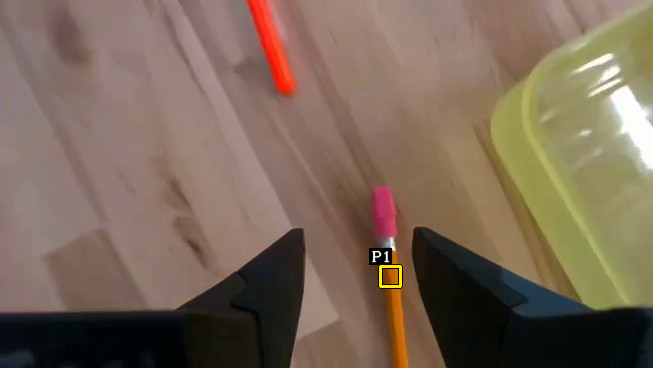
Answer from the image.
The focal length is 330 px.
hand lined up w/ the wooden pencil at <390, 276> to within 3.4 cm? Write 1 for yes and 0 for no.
0

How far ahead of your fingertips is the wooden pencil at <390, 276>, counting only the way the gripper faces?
4.4 cm

